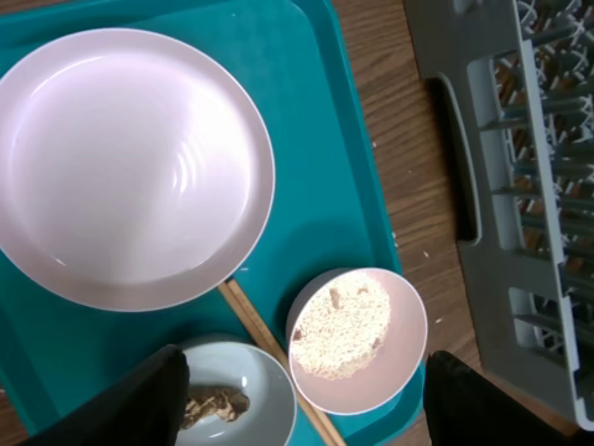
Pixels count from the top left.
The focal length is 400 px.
In the actual world, pixel column 113, row 348 is how far from pixel column 437, row 36, in inches? Spell it out. -> fourteen inches
Compute the depth of pixel column 260, row 216 in camera coordinates. Report lengths in inches. Spell it out. -> twelve inches
I'm checking: pixel column 548, row 243 further than 26 inches from the camera? True or false? -> false
Camera-to-pixel column 113, row 348 range, in inches? Spell it out. -> twelve inches
Say which is nearer to the lens: pixel column 537, row 165 or pixel column 406, row 62. -> pixel column 537, row 165
Say whether pixel column 312, row 252 is located less than 6 inches from the camera that shot this. True or false? -> false
How far from the camera would you say pixel column 437, row 36 is, in inches? Spell it out. -> twelve inches
